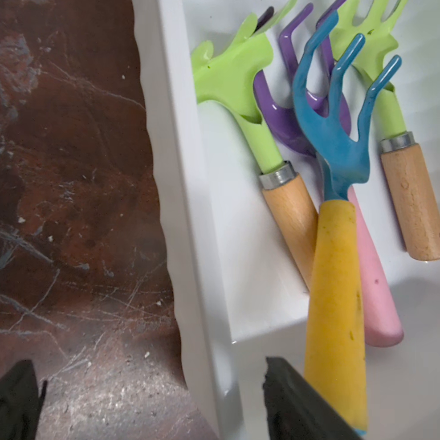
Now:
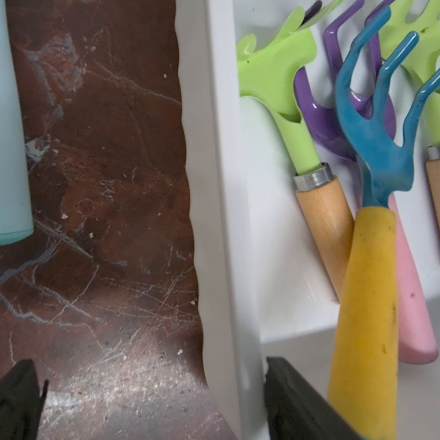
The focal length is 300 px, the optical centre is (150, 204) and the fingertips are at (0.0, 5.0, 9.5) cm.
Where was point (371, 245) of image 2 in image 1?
[334, 236]
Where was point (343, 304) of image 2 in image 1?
[312, 296]
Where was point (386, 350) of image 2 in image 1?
[354, 336]
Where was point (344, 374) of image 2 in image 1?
[317, 363]
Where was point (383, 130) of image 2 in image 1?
[339, 127]
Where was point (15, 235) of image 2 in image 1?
out of view
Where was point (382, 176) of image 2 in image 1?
[341, 170]
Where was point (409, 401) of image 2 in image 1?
[377, 384]
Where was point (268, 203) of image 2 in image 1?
[236, 202]
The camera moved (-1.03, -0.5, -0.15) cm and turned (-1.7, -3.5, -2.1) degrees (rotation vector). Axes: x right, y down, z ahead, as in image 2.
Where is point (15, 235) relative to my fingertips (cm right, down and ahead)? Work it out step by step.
Match in image 1: out of view, so can't triangulate
Depth by eye ≈ 12.1 cm
Right of the camera = (x − centre x) × depth ÷ focal length = (15 − 150) × 12.1 ÷ 300 = -5.4 cm
Down from the camera = (y − centre y) × depth ÷ focal length = (235 − 204) × 12.1 ÷ 300 = 1.3 cm
Offset = (right, down, depth) − fingertips = (-5.4, 1.3, 12.1) − (0.0, 5.0, 9.5) = (-5.4, -3.7, 2.6) cm
Between the fingers? no
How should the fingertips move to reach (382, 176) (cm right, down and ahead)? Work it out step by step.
Match in image 1: (341, 170)
Lens distortion: small, but non-square pixels can throw off triangulation
Depth by eye ≈ 17.0 cm
Right of the camera = (x − centre x) × depth ÷ focal length = (382 − 150) × 17.0 ÷ 300 = 13.1 cm
Down from the camera = (y − centre y) × depth ÷ focal length = (176 − 204) × 17.0 ÷ 300 = -1.6 cm
Offset = (right, down, depth) − fingertips = (13.1, -1.6, 17.0) − (0.0, 5.0, 9.5) = (13.1, -6.6, 7.5) cm
Between the fingers? no
